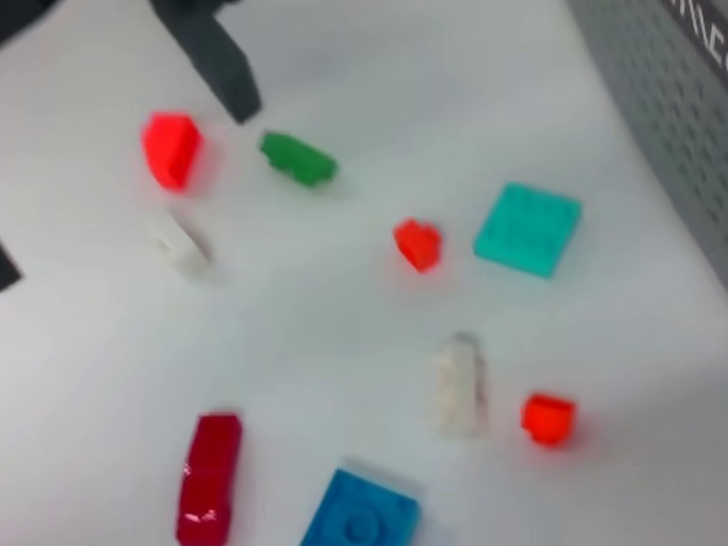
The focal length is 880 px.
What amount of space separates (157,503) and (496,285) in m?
0.15

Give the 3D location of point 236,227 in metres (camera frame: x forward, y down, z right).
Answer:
(0.381, -0.020, -0.055)

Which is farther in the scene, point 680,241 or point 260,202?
point 260,202

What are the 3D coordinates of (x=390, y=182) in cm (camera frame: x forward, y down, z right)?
(37.5, -3.9, 1.1)

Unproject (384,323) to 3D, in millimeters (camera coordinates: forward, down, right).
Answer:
(343, 20, 8)

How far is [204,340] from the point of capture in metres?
0.36

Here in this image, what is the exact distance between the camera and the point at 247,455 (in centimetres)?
32.7

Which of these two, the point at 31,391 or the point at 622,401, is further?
the point at 31,391

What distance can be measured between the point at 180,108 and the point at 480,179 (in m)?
0.15

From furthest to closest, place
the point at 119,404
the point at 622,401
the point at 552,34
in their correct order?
the point at 552,34 > the point at 119,404 > the point at 622,401

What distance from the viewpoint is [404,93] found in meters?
0.40

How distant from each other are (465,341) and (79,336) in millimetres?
163

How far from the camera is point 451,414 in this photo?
313 mm

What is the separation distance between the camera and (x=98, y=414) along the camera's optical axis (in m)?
0.35

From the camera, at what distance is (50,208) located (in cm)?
40.9

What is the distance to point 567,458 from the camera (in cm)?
30.3

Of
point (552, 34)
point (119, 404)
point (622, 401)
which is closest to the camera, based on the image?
point (622, 401)

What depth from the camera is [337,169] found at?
38.4 centimetres

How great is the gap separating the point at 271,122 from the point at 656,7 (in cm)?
18.4

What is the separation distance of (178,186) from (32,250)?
0.07 m

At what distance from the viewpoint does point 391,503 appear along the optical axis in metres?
0.30

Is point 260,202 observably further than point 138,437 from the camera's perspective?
Yes

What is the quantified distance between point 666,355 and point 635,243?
4.7 cm
